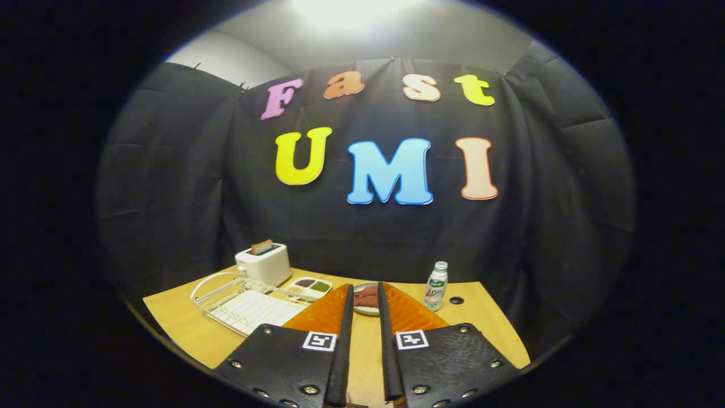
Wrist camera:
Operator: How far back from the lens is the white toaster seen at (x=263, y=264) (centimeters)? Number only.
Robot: 53.7
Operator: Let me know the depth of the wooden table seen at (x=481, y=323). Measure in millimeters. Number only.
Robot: 359
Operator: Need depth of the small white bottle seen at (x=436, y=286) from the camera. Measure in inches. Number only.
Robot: 17.6
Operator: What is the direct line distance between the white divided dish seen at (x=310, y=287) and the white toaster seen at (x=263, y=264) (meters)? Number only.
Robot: 0.193
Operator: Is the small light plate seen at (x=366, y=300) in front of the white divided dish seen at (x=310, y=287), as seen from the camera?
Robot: Yes.
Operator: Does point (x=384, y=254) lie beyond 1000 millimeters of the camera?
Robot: No.
